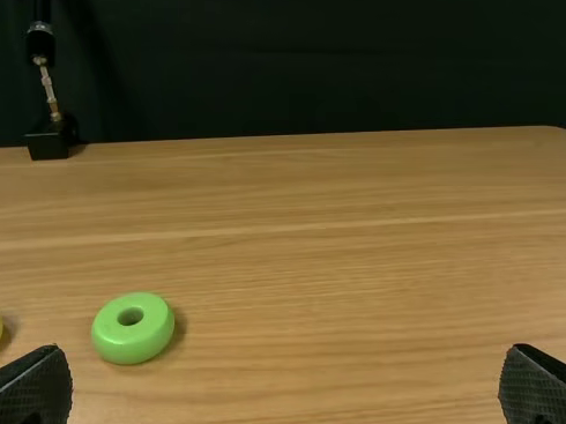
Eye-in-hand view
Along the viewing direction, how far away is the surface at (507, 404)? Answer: about 0.093 m
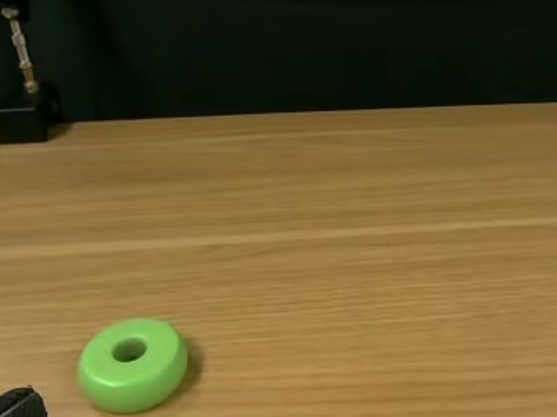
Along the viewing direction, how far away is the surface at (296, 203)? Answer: about 0.460 m
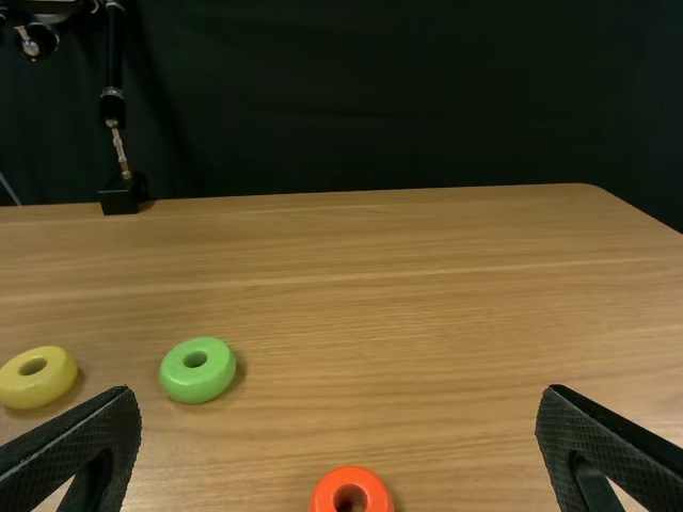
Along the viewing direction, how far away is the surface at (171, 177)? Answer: about 0.704 m
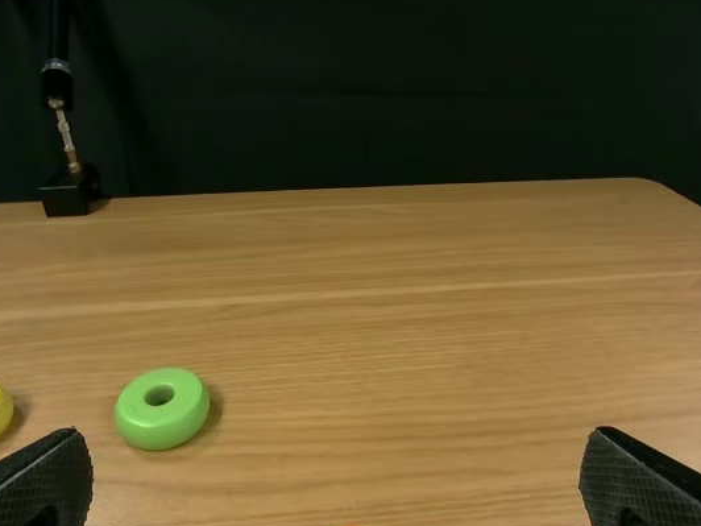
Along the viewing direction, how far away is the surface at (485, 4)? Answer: about 0.620 m
